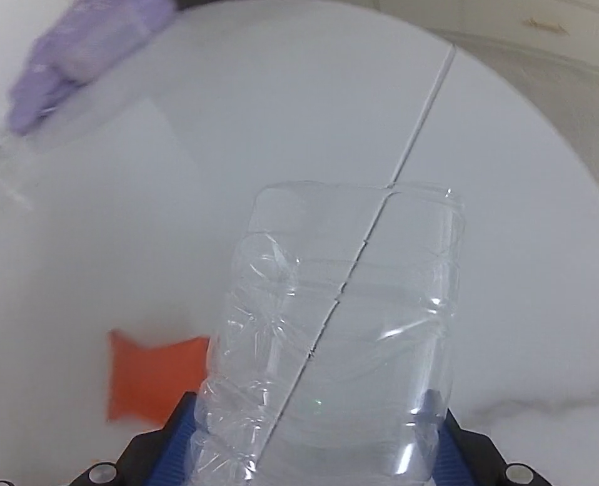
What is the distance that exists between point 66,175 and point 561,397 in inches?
18.18

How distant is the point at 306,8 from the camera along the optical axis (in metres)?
0.412

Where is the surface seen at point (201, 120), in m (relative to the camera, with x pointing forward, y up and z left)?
(0.326, 0.111, 0.086)

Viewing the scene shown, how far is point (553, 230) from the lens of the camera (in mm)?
182

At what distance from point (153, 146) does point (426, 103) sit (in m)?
0.233

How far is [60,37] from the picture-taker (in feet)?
1.578

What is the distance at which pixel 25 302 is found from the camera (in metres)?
0.278

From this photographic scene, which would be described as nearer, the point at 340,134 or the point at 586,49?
the point at 340,134

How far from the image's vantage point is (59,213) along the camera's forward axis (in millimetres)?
328

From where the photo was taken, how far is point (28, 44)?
0.589 metres

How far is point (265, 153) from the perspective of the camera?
0.274m

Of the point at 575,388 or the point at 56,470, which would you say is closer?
the point at 575,388

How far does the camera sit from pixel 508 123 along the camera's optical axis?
232 millimetres

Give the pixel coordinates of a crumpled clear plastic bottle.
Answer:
(329, 389)

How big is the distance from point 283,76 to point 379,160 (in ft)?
0.485

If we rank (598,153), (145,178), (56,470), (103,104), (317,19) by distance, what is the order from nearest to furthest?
(56,470), (145,178), (317,19), (103,104), (598,153)

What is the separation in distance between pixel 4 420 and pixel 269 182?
0.930 feet

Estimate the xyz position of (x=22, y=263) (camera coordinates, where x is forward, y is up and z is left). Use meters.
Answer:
(0.311, -0.009, 0.274)
